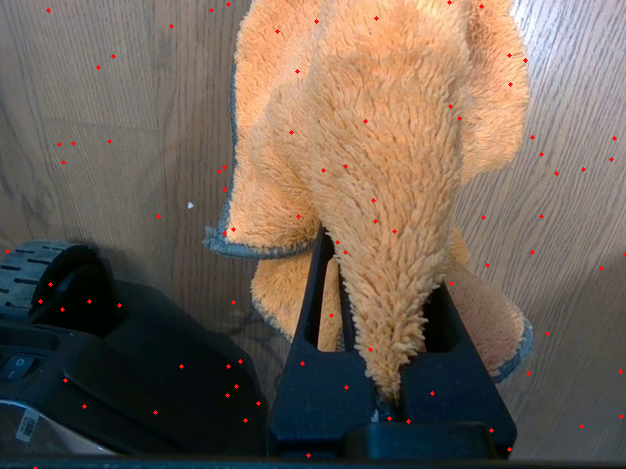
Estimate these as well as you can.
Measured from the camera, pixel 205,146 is 0.458 metres away.
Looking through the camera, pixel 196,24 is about 0.406 metres away.
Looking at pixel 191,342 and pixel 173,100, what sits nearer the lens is pixel 173,100.
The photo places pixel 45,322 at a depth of 0.419 metres.
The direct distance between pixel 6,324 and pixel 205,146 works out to 0.243 metres.
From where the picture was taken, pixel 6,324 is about 0.369 metres away.
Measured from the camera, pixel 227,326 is 0.561 metres away.
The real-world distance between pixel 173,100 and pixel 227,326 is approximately 0.289 metres.
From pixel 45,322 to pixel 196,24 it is 0.325 metres.
